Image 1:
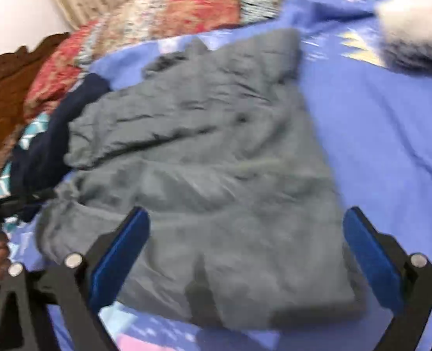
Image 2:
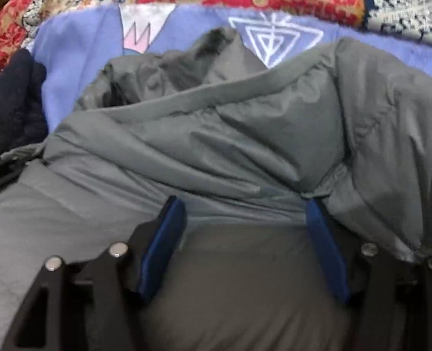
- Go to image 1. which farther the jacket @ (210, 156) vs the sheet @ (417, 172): jacket
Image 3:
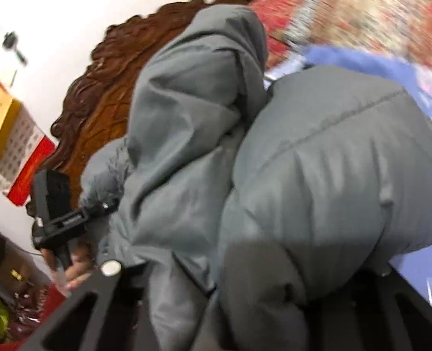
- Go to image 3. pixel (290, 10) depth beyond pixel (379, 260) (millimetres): 574
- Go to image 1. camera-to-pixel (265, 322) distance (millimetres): 159
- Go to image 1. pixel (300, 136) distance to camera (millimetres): 230
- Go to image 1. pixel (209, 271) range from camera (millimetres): 207
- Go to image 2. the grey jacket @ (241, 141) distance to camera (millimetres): 114
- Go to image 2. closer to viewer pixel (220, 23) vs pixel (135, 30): pixel (220, 23)
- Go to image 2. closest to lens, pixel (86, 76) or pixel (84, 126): pixel (84, 126)
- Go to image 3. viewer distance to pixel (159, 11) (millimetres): 898
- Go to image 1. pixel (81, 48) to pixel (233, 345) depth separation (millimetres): 590
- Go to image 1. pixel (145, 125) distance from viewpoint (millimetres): 375
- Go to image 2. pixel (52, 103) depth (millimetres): 252
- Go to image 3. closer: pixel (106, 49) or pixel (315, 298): pixel (315, 298)
